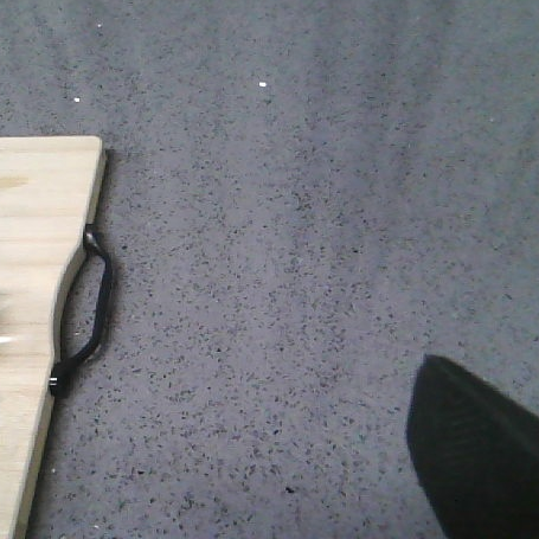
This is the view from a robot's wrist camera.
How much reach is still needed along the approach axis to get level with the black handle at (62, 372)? 16.8 cm.
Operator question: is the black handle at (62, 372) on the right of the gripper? Nope.
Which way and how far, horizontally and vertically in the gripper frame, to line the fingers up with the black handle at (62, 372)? Left 7.9 cm; down 10.3 cm.
